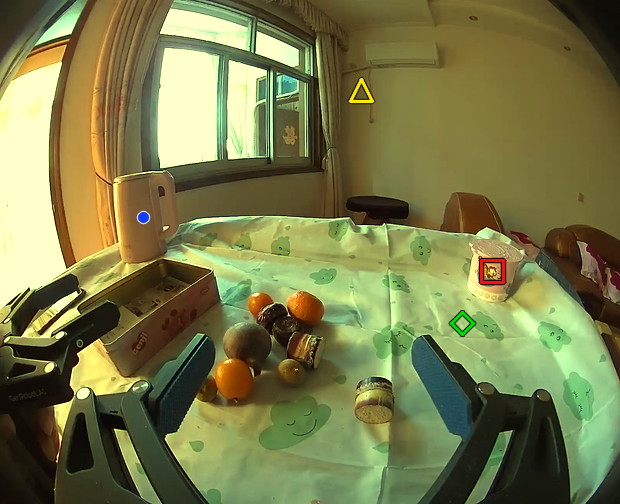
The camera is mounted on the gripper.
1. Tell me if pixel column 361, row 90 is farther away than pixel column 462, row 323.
Yes.
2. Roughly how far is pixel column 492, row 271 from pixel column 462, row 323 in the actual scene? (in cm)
About 10.8 centimetres.
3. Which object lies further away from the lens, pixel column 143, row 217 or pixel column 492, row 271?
Pixel column 143, row 217.
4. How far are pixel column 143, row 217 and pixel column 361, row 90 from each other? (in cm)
About 264.9 centimetres.
